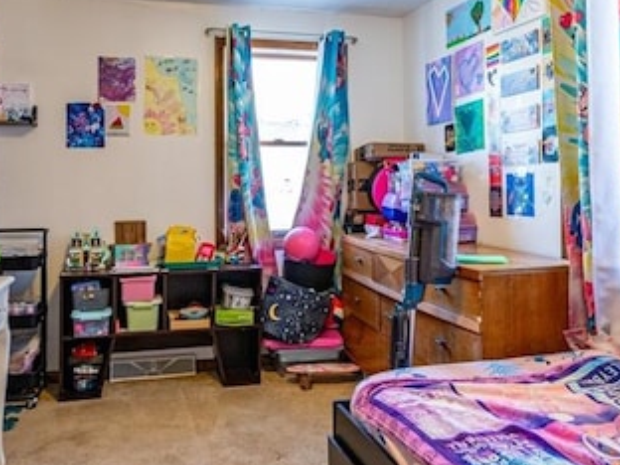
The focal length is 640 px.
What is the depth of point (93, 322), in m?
3.553
